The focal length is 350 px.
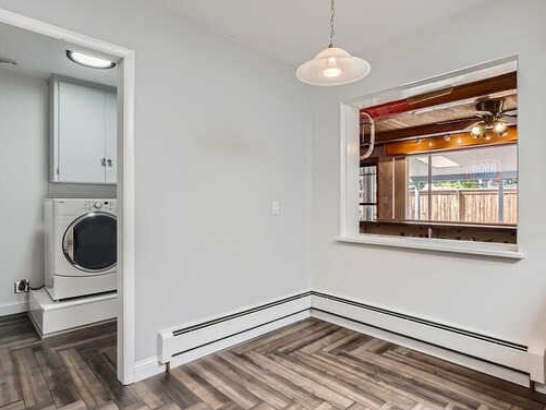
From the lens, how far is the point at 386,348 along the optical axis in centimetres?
261

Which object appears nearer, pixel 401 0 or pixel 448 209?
pixel 401 0

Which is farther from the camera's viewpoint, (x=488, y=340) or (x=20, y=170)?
(x=20, y=170)

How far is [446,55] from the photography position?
234cm

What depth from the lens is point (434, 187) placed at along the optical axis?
6.49m

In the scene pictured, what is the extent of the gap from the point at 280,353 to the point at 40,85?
3.39m

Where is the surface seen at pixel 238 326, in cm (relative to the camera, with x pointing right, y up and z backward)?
(-27, -93, -269)

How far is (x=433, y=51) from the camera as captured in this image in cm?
241

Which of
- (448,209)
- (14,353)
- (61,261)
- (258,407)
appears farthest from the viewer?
(448,209)

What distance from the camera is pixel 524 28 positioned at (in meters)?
2.00

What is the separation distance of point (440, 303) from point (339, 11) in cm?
211

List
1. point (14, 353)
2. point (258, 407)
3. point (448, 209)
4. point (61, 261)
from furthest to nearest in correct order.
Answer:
point (448, 209), point (61, 261), point (14, 353), point (258, 407)

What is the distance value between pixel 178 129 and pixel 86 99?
67.1 inches

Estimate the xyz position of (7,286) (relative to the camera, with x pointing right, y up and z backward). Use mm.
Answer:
(-2493, -759, -3284)

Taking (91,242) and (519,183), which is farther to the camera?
(91,242)

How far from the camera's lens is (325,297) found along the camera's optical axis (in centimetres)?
318

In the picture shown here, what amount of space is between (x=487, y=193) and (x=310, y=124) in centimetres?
417

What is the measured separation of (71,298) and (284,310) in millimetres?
1860

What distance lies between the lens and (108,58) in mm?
2064

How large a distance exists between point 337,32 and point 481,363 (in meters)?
2.46

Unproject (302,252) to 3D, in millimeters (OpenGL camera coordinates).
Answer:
(279, -444, -3266)

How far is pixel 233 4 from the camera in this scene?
2.18 m

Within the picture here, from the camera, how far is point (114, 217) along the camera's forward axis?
3343 millimetres
